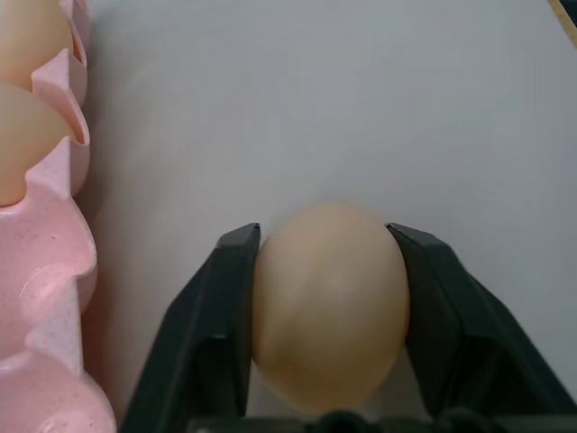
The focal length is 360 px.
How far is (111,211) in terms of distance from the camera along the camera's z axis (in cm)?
12.4

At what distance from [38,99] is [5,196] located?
0.106 feet

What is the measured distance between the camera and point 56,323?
0.241 ft

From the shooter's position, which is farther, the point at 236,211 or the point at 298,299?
the point at 236,211

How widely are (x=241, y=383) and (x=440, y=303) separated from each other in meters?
0.040

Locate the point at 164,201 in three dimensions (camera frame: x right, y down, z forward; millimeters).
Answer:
(-43, -6, 123)

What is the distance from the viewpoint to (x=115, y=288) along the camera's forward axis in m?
0.110

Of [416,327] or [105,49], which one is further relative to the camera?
[105,49]

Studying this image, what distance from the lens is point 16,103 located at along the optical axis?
10.0cm

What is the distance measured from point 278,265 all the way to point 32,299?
7.6 cm

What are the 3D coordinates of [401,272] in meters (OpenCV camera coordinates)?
(0.026, 0.012, 0.081)

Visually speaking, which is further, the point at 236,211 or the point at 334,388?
the point at 236,211

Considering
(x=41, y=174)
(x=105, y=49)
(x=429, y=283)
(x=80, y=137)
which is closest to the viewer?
(x=429, y=283)

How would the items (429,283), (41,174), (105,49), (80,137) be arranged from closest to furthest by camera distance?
1. (429,283)
2. (41,174)
3. (80,137)
4. (105,49)

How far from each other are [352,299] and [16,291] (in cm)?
9.6

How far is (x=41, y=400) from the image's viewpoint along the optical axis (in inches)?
3.09

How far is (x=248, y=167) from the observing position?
0.126 m

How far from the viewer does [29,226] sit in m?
0.098

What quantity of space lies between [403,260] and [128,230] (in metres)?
0.089

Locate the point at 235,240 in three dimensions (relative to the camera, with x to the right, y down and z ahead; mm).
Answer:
(-13, 5, 85)

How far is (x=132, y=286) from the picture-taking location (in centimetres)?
10.9

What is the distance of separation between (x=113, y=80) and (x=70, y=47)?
0.032m

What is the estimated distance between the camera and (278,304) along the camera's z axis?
0.075 metres
